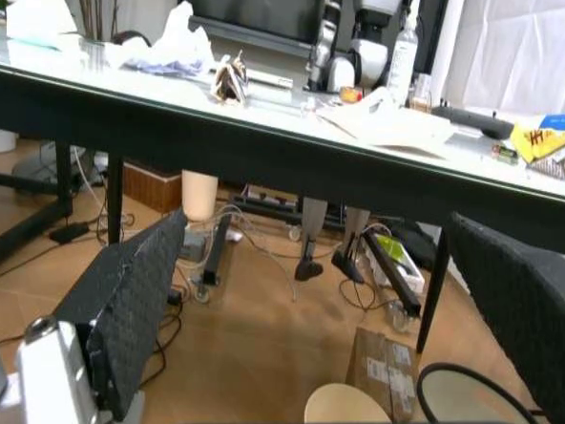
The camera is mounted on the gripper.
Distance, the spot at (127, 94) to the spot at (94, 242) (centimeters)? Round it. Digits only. 157
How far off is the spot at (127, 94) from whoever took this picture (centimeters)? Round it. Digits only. 27
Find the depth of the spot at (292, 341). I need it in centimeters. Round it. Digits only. 131
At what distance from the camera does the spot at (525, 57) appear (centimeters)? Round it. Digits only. 158
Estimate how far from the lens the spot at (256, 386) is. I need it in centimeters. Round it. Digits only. 109
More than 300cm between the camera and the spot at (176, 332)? No
